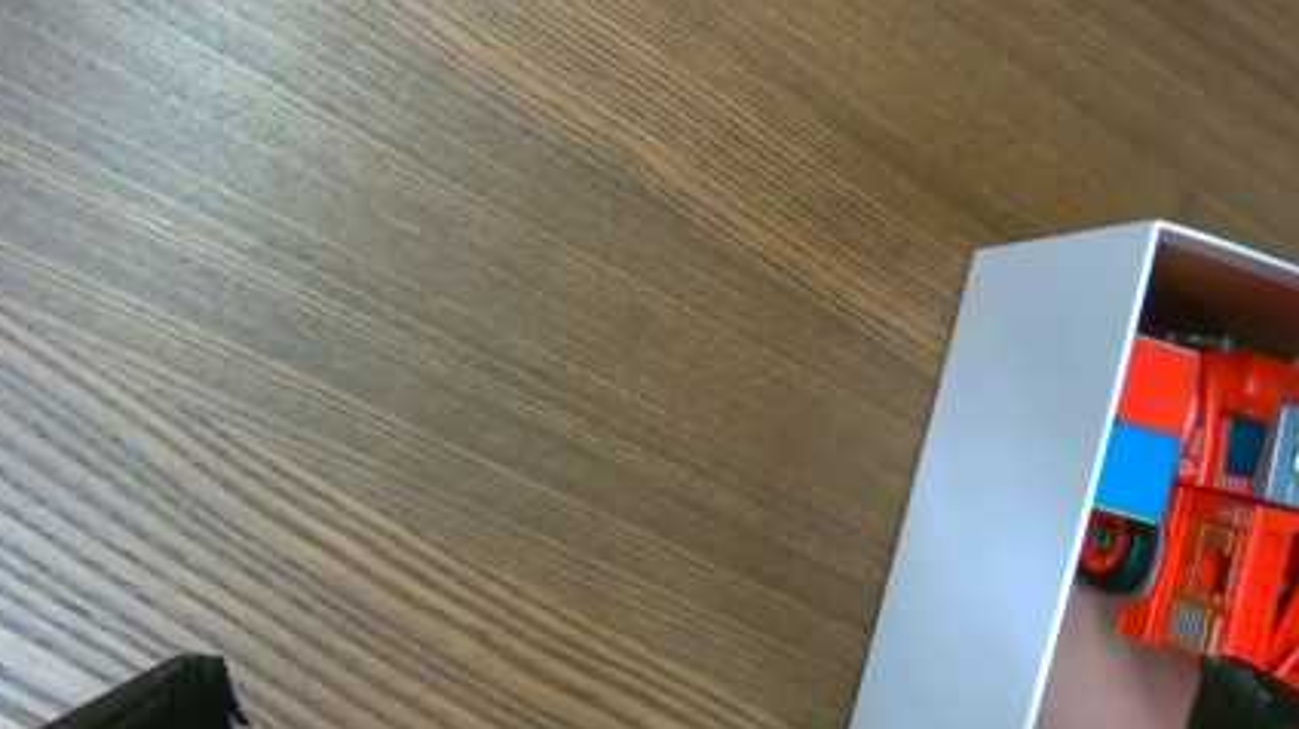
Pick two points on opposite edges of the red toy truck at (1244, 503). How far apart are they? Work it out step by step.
Actual size ≈ 8.4 cm
Edge pixels: (1199, 654), (1288, 361)
Size in the image = √((1288 − 1199)² + (654 − 361)²) = 306 px
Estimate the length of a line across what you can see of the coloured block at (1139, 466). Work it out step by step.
Actual size ≈ 2.3 cm
Edge pixels: (1127, 516), (1148, 433)
Size in the image = √((1148 − 1127)² + (516 − 433)²) = 86 px
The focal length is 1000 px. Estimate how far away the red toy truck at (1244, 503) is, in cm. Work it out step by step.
Depth = focal length × actual size / size in the image = 1000 × 8.4 / 306 = 27.5 cm
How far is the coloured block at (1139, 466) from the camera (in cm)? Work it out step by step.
Depth = focal length × actual size / size in the image = 1000 × 2.3 / 86 = 26.7 cm
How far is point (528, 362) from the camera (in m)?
0.290
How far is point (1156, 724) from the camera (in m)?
0.336
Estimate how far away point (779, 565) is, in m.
0.307
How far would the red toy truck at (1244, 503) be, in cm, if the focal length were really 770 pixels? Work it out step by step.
Depth = focal length × actual size / size in the image = 770 × 8.4 / 306 = 21.1 cm
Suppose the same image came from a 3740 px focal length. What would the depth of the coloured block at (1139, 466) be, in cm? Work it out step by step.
Depth = focal length × actual size / size in the image = 3740 × 2.3 / 86 = 100.0 cm
